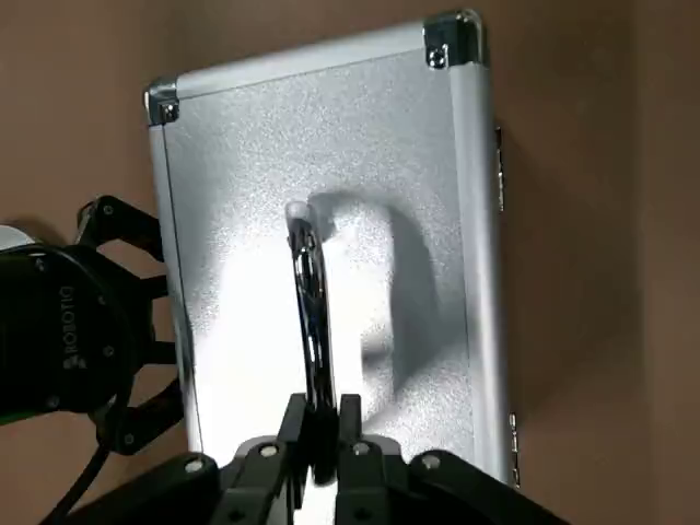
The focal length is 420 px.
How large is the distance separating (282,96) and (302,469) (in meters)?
0.141

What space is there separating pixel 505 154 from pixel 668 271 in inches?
5.11

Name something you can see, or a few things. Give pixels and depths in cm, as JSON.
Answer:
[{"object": "shut lid", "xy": [253, 186], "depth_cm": 18.5}, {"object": "handle", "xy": [312, 296], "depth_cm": 14.8}]

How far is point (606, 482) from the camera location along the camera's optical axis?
0.300 m

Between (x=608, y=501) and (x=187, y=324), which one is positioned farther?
(x=608, y=501)

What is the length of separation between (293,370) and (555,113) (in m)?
0.242

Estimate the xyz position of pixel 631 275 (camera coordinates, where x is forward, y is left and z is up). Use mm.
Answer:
(280, -187, -7)

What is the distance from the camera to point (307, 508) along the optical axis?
190 mm

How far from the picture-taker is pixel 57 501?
0.510 metres

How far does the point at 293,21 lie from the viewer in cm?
34.2

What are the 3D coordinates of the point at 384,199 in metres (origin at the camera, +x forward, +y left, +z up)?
(0.167, -0.013, 0.026)

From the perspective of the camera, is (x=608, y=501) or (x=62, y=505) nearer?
(x=62, y=505)

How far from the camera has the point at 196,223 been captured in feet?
0.643

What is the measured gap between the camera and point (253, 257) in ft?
0.620

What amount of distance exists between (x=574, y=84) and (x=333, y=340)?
0.785 ft

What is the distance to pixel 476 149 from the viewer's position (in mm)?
152

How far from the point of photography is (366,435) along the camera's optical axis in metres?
0.129

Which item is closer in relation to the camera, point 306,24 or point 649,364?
point 649,364
